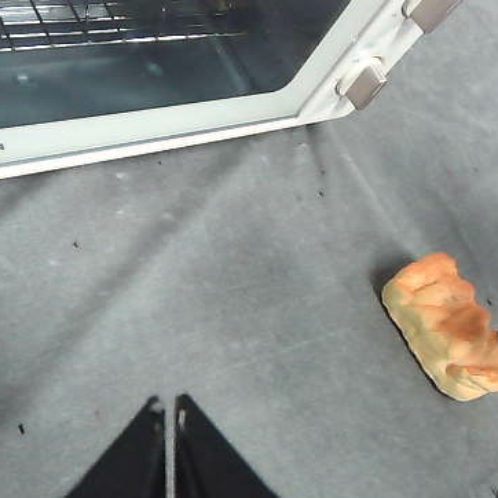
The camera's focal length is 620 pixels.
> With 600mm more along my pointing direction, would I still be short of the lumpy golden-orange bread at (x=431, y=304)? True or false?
false
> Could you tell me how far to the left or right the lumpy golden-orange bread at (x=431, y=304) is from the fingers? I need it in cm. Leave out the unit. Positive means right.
+18.3
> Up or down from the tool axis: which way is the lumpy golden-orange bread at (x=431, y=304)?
down
